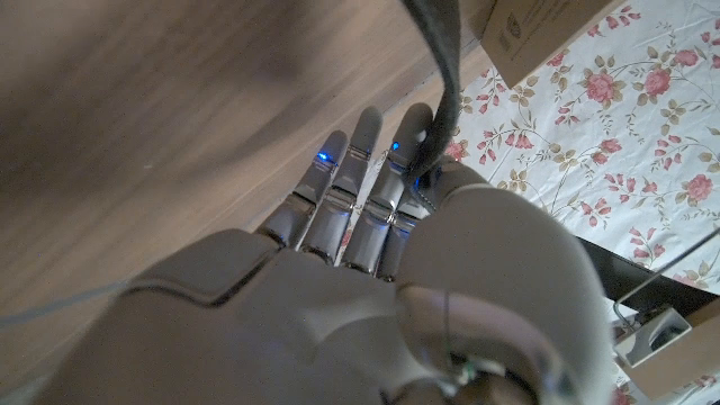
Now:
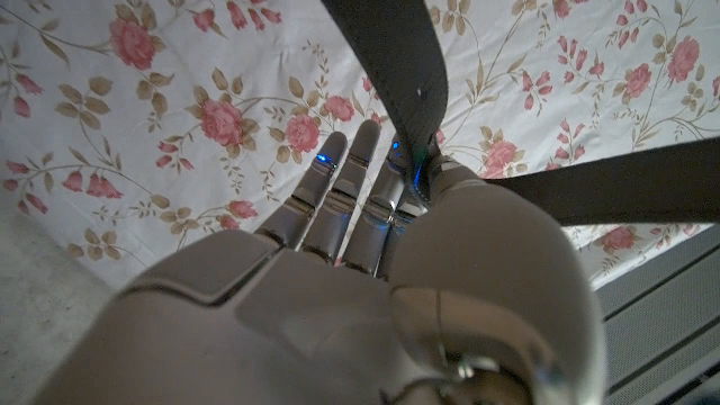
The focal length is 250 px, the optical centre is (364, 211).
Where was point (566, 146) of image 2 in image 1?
[643, 247]
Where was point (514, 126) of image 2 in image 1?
[585, 239]
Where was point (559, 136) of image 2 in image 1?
[632, 240]
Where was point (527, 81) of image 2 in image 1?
[586, 208]
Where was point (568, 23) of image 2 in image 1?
[608, 165]
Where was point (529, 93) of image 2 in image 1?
[591, 215]
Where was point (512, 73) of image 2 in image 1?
[572, 204]
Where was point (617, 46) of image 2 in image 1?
[663, 169]
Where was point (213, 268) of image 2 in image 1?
on the gripper
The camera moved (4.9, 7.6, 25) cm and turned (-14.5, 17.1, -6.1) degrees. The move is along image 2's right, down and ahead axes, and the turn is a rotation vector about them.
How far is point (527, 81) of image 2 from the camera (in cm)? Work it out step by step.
In image 1: (586, 208)
Lens distortion: small, but non-square pixels can throw off triangulation
Depth by eye ~ 40.2 cm
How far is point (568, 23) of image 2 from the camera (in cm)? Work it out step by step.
In image 1: (608, 165)
Lens distortion: small, but non-square pixels can throw off triangulation
Depth by eye ~ 38.6 cm
